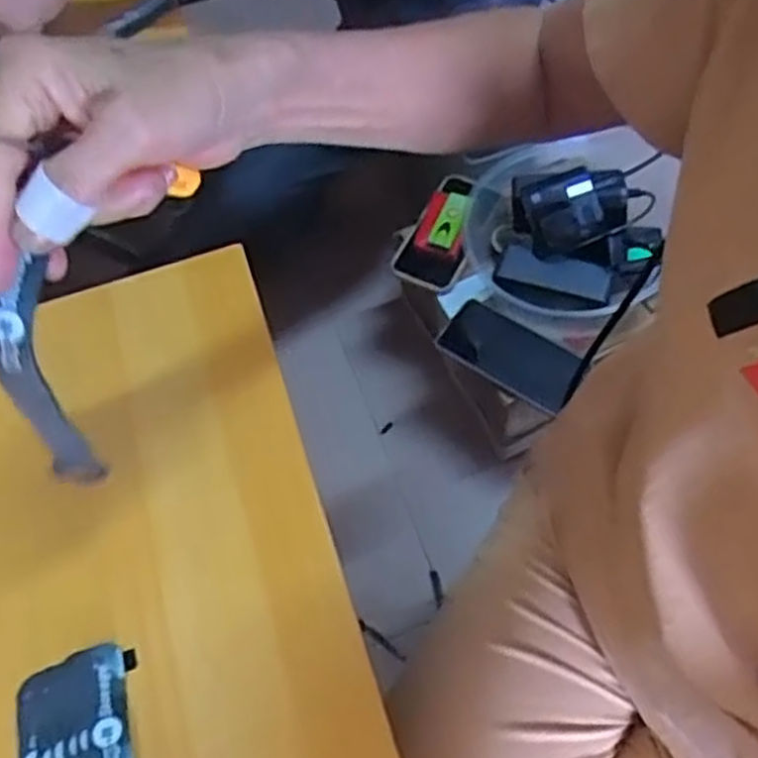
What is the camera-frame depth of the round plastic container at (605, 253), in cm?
90.2
